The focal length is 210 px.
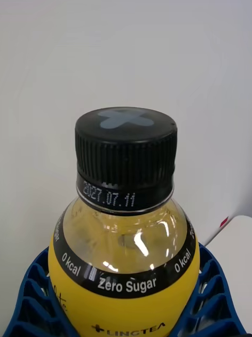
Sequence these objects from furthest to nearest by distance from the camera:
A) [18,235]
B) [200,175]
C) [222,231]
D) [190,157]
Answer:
[222,231] → [200,175] → [190,157] → [18,235]

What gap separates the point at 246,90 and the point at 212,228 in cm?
34.2

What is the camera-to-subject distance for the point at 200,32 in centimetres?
24.7

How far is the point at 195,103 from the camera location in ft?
0.953

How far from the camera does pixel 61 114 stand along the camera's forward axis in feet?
0.615

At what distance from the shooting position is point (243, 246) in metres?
0.545

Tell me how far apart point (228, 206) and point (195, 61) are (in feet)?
1.338

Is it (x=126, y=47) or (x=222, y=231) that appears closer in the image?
(x=126, y=47)

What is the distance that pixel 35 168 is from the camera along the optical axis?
7.64 inches

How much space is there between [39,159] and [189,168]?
240 millimetres

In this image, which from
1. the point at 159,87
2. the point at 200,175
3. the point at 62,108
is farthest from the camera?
the point at 200,175

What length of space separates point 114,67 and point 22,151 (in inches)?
4.47

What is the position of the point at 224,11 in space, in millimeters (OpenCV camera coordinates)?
(121, -194, 259)

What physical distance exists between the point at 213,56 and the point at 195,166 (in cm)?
16.5

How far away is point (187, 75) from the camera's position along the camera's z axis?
259mm

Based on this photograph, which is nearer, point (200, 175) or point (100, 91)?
point (100, 91)

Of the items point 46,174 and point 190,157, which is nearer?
point 46,174

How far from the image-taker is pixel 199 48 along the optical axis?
10.06 inches

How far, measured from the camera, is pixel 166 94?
0.248 m

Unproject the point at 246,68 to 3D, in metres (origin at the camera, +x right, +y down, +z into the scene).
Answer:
(0.195, -0.162, 0.337)

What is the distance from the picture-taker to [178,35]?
22.8cm

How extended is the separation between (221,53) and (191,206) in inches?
10.25

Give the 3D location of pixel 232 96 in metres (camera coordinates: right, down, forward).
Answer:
(0.174, -0.119, 0.342)
